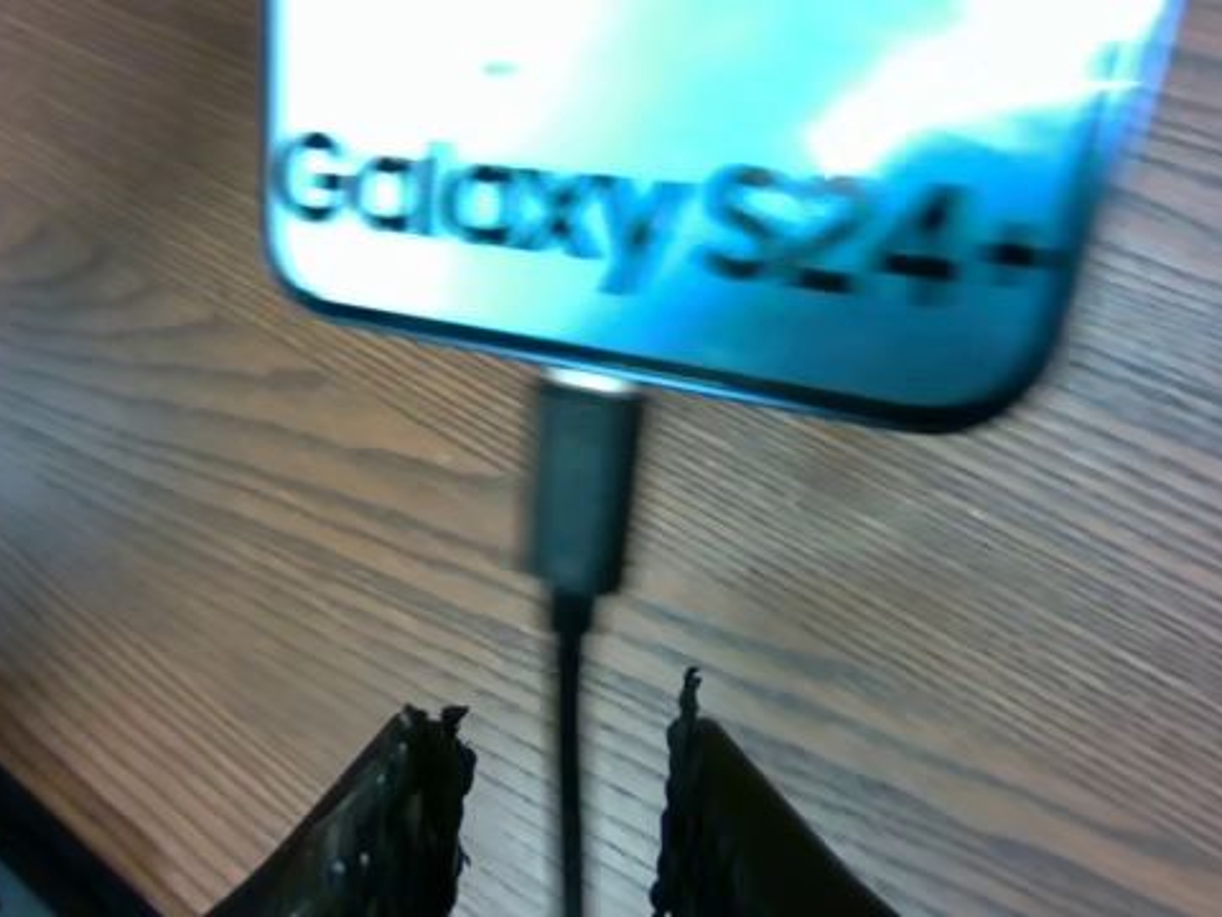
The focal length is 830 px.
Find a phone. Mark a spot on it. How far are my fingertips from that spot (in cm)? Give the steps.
Where the fingertips would meet: pixel (571, 758), depth ≈ 9.5 cm
Phone: pixel (742, 199), depth ≈ 6.5 cm
Forward = object depth - fingertip depth = 6.5 - 9.5 = -3.0 cm
Right of the fingertips ≈ 1.4 cm
Down from the fingertips ≈ -5.5 cm
Distance = √(forward² + right² + down²) = √((-3.0)² + 1.4² + (-5.5)²) = 6.4 cm
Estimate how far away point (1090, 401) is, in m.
0.184
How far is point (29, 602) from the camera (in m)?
0.320
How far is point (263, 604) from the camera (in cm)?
27.4
